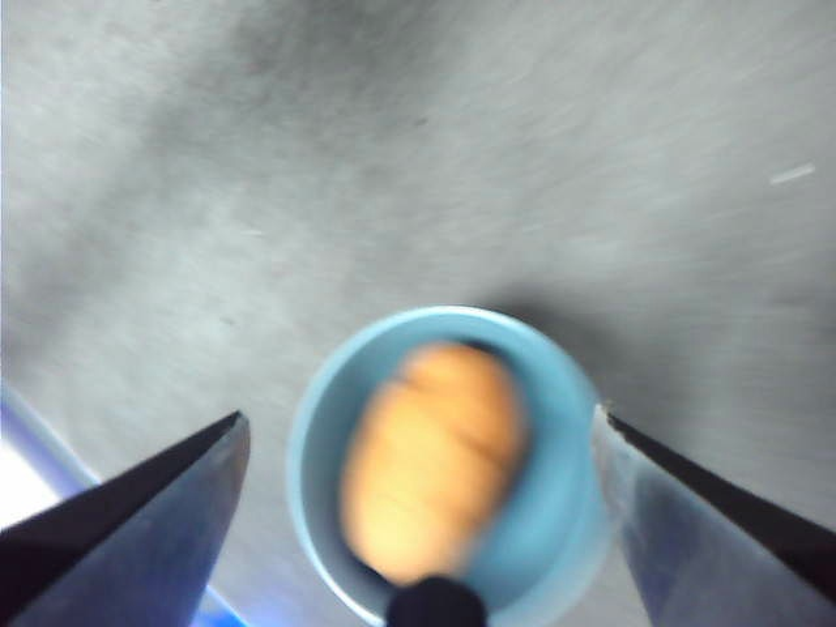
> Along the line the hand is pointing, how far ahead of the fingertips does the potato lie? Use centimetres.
6.6 cm.
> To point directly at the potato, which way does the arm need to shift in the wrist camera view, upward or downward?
Down.
